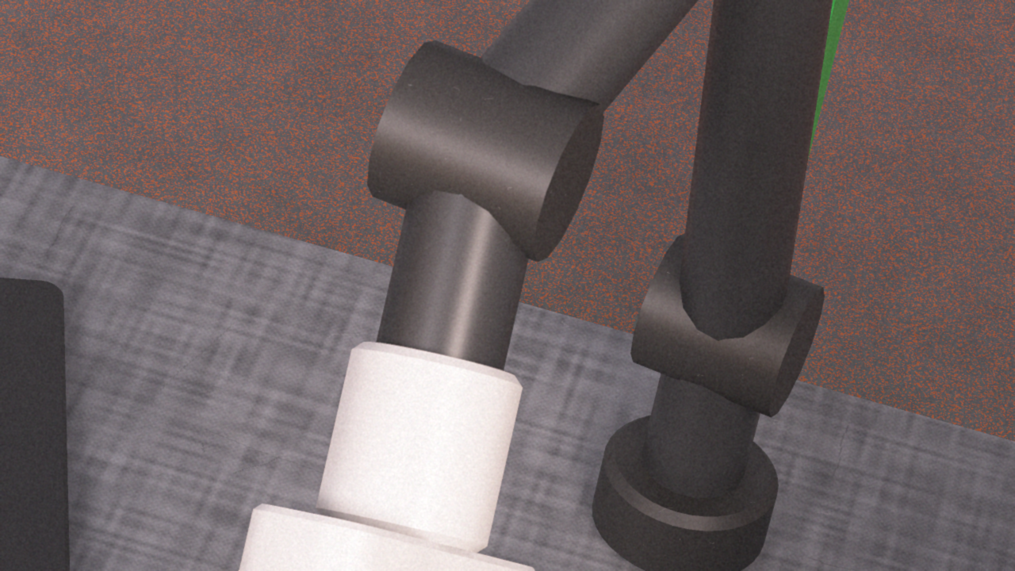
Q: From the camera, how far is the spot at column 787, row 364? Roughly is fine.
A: 1.8 m
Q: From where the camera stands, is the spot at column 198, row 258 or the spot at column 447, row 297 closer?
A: the spot at column 447, row 297
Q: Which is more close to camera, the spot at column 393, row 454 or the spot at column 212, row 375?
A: the spot at column 393, row 454
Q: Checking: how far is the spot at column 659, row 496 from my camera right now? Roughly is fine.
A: 1.8 m
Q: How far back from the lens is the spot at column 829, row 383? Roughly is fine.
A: 3.4 m
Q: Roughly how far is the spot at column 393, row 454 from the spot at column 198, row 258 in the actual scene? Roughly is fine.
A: 0.5 m
